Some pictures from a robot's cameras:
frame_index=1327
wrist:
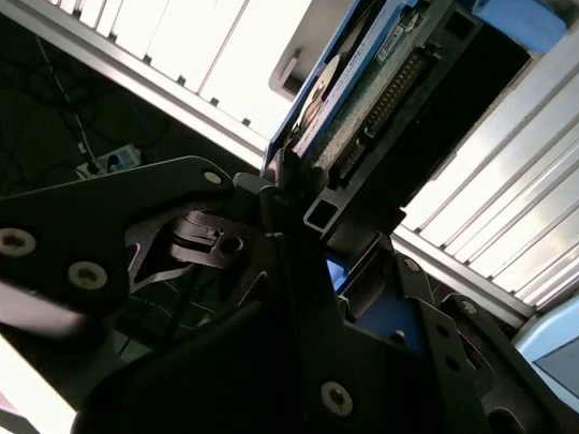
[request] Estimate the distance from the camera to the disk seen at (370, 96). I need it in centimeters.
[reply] 13 centimetres.
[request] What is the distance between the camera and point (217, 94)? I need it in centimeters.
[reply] 45 centimetres.
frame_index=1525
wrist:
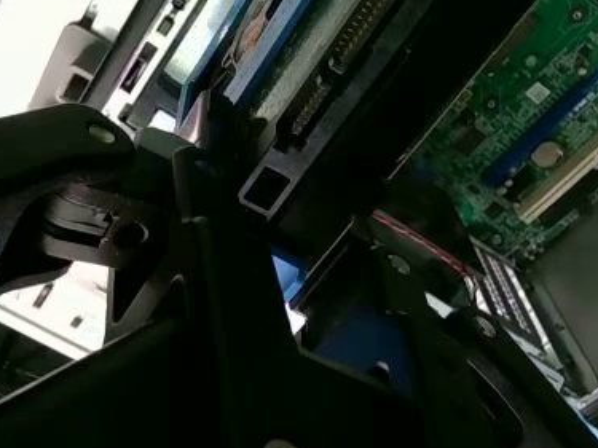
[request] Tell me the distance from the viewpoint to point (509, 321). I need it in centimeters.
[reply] 43 centimetres.
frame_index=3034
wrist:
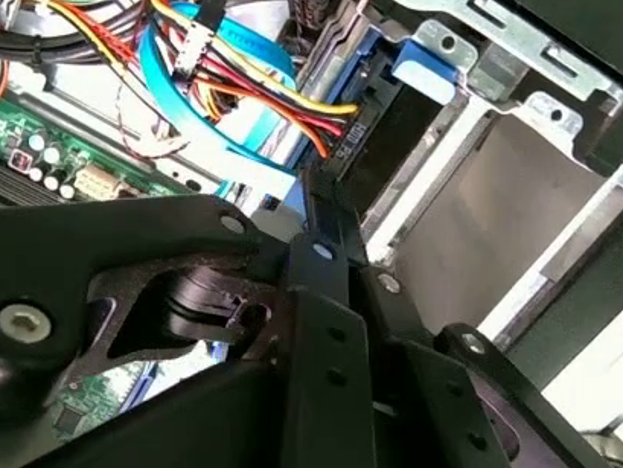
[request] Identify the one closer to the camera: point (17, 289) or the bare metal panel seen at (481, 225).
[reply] Point (17, 289).
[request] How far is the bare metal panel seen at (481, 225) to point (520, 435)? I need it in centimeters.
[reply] 17 centimetres.
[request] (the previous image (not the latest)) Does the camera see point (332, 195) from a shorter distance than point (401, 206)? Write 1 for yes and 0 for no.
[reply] 1
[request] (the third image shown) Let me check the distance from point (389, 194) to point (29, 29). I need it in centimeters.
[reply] 19 centimetres.
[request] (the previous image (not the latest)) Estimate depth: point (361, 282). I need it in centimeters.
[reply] 12 centimetres.
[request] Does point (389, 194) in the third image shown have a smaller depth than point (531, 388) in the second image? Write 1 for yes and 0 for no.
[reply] 0
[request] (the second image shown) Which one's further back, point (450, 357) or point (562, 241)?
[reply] Point (562, 241).
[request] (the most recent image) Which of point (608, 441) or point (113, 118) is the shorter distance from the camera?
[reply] Point (113, 118).
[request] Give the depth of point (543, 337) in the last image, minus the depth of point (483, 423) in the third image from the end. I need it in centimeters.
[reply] 10 centimetres.
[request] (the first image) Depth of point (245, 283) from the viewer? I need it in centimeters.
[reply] 10 centimetres.
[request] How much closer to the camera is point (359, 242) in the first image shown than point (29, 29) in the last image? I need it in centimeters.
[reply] 13 centimetres.
